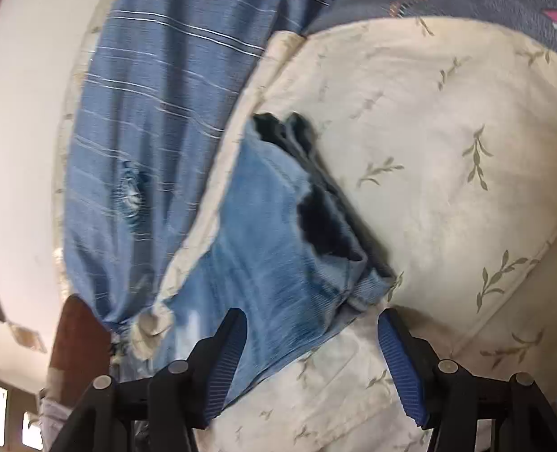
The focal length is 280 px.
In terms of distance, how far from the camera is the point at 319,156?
0.162 m

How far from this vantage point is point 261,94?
0.308 m

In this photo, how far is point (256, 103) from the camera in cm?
31.2

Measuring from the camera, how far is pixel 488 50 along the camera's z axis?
73mm

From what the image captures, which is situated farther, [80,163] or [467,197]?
[80,163]

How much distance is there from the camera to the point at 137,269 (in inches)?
24.56

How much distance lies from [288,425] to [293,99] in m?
0.250

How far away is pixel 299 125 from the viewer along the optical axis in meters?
0.188

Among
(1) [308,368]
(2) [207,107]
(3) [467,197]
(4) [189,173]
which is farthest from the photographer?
(4) [189,173]

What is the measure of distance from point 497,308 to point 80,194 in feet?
2.626

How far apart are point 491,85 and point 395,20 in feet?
0.297

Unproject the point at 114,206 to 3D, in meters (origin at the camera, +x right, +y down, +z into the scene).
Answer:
(-0.408, -0.052, 0.593)

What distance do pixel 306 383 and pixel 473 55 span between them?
18.4 cm

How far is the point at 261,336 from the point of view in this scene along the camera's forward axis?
0.536 ft

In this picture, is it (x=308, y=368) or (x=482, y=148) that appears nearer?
(x=482, y=148)

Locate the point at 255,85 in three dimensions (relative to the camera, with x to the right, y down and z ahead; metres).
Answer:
(-0.034, -0.183, 0.325)

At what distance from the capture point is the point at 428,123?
0.318 ft

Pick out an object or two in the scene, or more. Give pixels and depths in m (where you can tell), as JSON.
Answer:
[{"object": "cream cover", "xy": [461, 125]}, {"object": "leg hems", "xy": [317, 214], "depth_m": 0.133}]
